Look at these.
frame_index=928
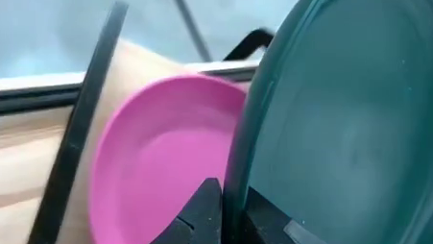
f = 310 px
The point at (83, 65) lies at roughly 1285 mm from the camera.
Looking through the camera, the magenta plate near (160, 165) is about 214 mm away.
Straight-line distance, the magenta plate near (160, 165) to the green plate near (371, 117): 133 mm.
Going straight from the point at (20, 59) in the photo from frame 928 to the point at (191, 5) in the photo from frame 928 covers 1048 mm.
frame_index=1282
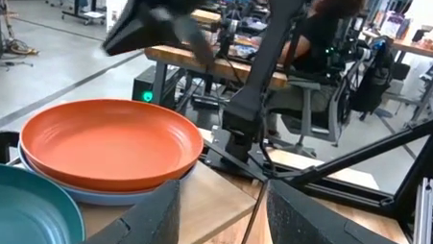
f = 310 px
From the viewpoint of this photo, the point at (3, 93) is 2519 mm away.
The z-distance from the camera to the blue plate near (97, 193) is 268 mm.
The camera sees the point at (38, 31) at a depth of 4324 mm.
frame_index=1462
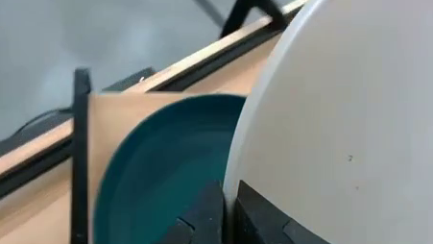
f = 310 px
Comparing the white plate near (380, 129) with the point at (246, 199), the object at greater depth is the white plate near (380, 129).
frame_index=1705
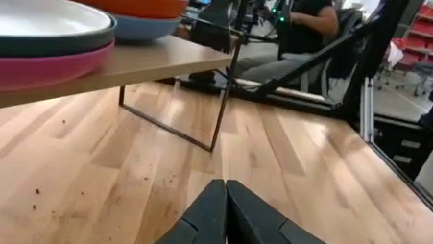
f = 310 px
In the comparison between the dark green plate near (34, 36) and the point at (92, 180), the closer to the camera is the dark green plate near (34, 36).
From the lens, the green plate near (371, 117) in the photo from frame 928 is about 154 mm away.
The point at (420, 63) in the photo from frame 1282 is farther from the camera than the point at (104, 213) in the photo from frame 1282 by 3737 mm.
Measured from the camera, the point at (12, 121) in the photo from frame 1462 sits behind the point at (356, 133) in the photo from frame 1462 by 986 mm.
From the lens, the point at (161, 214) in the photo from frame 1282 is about 74 mm away.
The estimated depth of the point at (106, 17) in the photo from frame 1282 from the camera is 5357 mm.
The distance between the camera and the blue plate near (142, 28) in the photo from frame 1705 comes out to 337 mm.
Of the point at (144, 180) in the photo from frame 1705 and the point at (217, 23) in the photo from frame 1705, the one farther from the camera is the point at (217, 23) in the photo from frame 1705.
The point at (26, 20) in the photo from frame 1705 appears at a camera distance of 275 mm.
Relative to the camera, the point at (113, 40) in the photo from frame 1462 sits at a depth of 1403 mm.
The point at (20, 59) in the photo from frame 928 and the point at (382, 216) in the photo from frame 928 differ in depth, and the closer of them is the point at (382, 216) in the photo from frame 928.
